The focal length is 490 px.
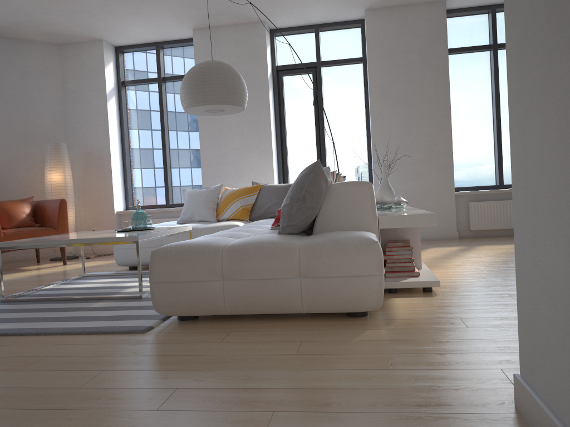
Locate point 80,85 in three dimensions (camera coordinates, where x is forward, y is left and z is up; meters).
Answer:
(6.94, 2.88, 1.80)

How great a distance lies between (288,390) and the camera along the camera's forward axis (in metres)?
1.66

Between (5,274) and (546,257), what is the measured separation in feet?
18.2

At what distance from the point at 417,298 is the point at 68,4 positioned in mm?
5109

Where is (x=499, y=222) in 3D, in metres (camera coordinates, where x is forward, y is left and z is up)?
(6.20, -2.70, -0.12)

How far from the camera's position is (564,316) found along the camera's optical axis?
1083 millimetres

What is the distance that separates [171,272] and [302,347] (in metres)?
0.89

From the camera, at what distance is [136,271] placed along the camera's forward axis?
4878mm

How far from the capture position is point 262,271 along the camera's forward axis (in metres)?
2.56

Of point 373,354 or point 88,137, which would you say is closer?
point 373,354

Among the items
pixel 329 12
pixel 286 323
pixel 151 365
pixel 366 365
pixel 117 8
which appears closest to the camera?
pixel 366 365

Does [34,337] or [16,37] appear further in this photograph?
[16,37]

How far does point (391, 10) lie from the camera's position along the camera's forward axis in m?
6.26

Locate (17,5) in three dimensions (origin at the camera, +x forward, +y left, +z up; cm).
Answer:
(559, 303, 235)

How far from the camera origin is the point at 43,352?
7.44 ft

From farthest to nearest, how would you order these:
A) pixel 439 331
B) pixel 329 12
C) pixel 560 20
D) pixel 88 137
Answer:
1. pixel 88 137
2. pixel 329 12
3. pixel 439 331
4. pixel 560 20

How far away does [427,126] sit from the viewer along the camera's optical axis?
6.25m

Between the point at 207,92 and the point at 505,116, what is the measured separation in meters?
4.33

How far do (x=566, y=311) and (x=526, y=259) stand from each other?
0.26 meters

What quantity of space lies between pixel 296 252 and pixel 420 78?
14.7 ft

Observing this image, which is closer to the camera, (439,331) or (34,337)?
(439,331)

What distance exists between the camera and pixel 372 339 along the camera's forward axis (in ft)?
7.15

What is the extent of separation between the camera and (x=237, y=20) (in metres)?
6.45
